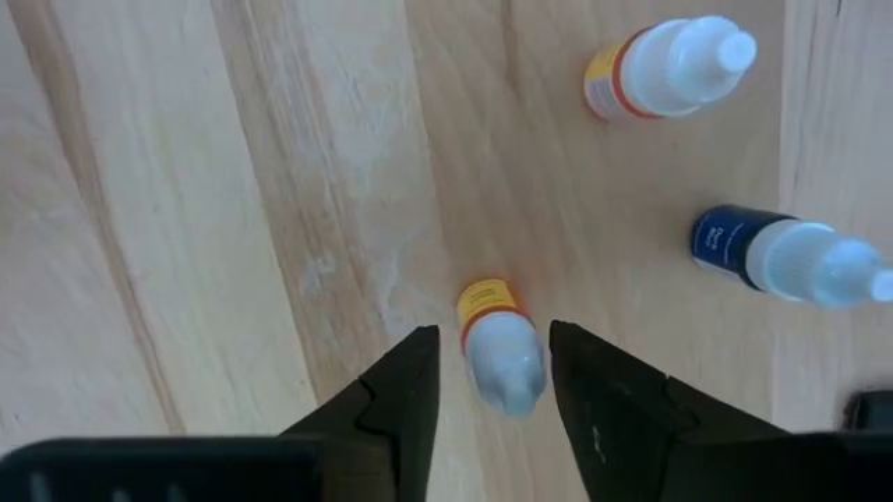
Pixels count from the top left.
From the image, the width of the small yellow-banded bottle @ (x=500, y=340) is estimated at 1.6 centimeters.
